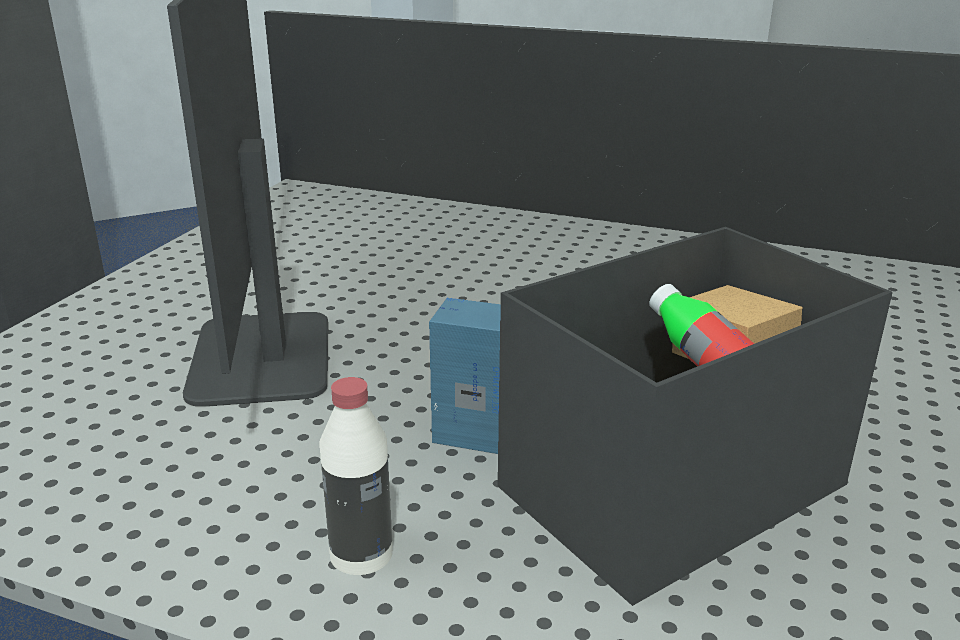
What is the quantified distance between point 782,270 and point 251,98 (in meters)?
0.717

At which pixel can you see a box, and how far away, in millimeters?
(465, 374), 924 millimeters

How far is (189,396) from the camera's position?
104.2 cm

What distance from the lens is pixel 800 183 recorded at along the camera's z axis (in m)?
1.447

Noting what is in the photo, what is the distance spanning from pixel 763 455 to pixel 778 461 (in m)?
0.030

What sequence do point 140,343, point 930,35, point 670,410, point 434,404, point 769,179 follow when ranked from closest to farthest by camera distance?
point 670,410 → point 434,404 → point 140,343 → point 769,179 → point 930,35

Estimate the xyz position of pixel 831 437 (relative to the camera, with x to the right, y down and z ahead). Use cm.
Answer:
(33.9, 11.3, 85.4)

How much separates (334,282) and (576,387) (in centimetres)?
68.8

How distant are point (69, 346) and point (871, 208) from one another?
1.218 meters

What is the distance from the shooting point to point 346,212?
163.0cm

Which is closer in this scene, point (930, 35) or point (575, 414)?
point (575, 414)

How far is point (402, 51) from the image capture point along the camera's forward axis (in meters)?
1.596

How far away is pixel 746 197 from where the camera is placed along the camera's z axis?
148.8 cm

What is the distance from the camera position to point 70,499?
0.887m

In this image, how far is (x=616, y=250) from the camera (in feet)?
4.832

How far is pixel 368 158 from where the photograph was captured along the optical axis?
1715 millimetres

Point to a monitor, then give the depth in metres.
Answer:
[237, 221], 0.965 metres

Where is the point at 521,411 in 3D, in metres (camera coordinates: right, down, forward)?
(0.039, 0.086, 0.832)

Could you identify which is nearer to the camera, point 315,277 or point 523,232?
point 315,277
